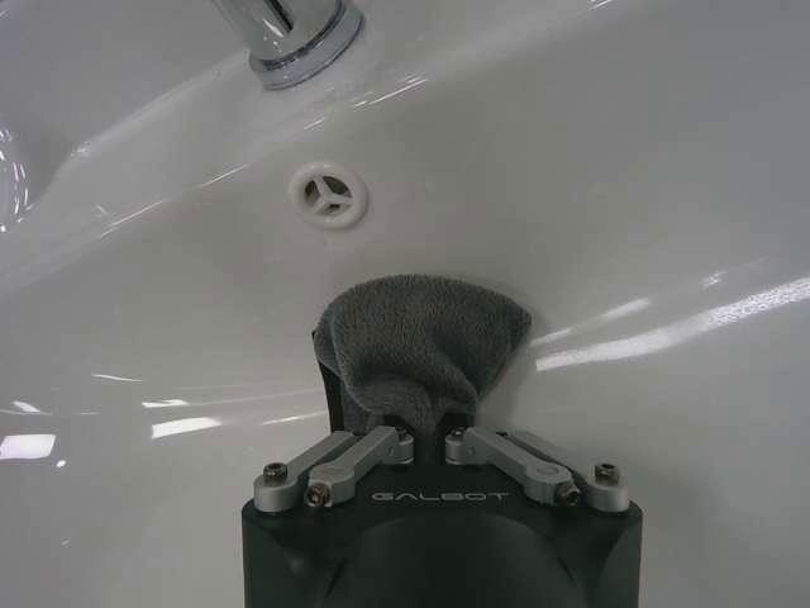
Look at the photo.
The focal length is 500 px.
Width-wise, the drain comes in at 2.9 cm.
The depth at the drain is 18.2 cm.
Between the white washbasin at (x=595, y=161) and the chrome tap at (x=294, y=38), the distance is 11.8 cm.
